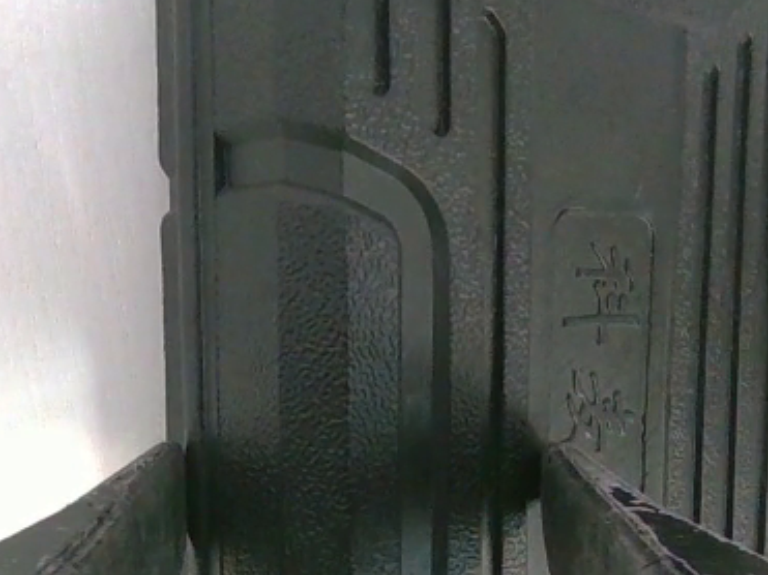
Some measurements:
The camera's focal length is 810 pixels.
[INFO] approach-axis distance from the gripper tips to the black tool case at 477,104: 3.8 cm.
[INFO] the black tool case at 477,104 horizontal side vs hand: Right.
